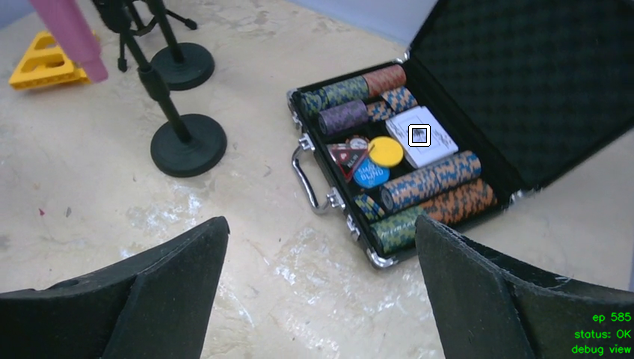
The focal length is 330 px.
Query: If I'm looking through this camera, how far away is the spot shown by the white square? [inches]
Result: 18.7 in.
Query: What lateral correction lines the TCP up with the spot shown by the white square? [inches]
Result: 5.6 in right.
